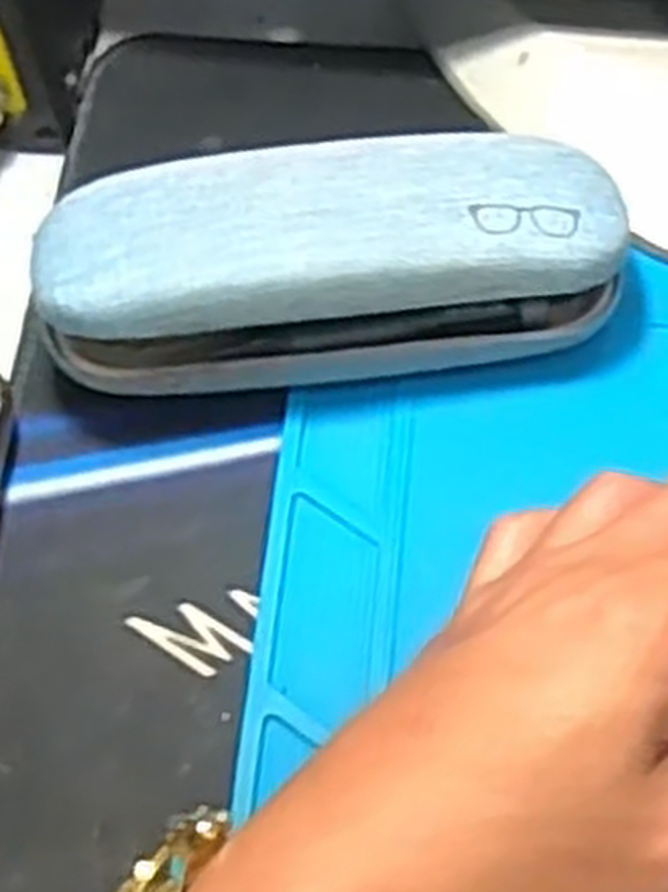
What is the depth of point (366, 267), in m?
0.328
